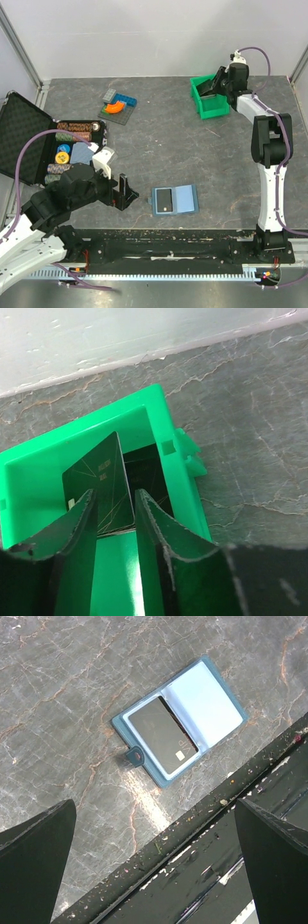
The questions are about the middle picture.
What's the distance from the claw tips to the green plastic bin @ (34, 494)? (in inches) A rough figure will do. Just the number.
3
